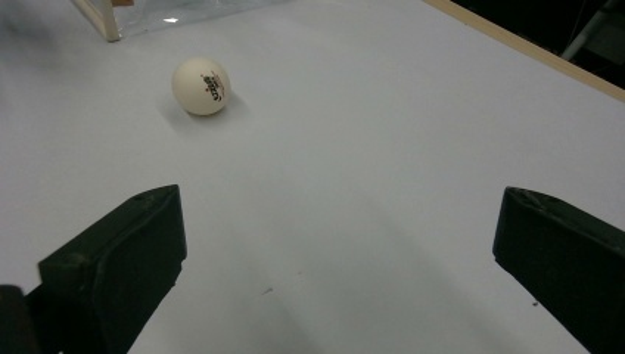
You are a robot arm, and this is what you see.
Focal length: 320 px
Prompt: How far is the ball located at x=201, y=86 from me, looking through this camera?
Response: About 0.210 m from the camera.

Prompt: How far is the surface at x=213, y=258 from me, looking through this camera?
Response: About 0.169 m from the camera.

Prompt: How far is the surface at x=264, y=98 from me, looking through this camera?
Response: About 0.256 m from the camera.

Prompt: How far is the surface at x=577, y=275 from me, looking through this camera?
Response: About 0.068 m from the camera.

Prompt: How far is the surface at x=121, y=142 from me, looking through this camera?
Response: About 0.211 m from the camera.

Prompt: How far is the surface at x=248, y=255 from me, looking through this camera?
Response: About 0.173 m from the camera.

